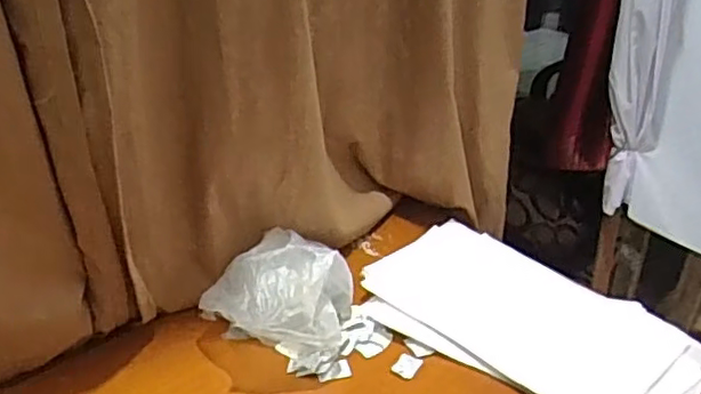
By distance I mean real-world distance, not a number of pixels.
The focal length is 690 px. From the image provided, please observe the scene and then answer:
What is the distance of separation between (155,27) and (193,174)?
0.647ft

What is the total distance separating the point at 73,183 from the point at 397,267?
491 mm

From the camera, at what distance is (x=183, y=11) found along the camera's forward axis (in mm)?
740

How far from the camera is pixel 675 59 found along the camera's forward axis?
3.800ft

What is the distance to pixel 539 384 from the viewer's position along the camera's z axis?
2.776 feet

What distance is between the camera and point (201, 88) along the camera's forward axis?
799 millimetres

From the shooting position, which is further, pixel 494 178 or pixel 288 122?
pixel 494 178

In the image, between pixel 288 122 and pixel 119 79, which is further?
pixel 288 122

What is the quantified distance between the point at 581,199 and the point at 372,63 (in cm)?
113.3

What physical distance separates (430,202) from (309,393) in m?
0.438

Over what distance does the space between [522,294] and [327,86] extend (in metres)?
0.415

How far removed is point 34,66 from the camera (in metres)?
0.659

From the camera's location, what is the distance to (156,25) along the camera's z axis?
2.414ft

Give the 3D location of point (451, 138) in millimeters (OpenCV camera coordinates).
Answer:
(156, -90, 1062)

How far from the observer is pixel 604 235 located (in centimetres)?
133.0

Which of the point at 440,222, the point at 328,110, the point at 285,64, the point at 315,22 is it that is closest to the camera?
the point at 285,64

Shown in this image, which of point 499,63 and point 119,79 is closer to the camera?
point 119,79

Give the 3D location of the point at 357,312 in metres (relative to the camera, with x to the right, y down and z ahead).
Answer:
(0.010, 0.163, 0.965)

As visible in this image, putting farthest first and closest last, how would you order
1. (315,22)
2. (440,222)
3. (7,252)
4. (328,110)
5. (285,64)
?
(440,222)
(328,110)
(315,22)
(285,64)
(7,252)

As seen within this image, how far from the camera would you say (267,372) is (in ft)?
2.871

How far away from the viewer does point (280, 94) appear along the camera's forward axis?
0.829m

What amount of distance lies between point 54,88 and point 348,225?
20.44 inches

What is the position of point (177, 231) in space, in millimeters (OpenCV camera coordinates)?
(-227, 45, 895)
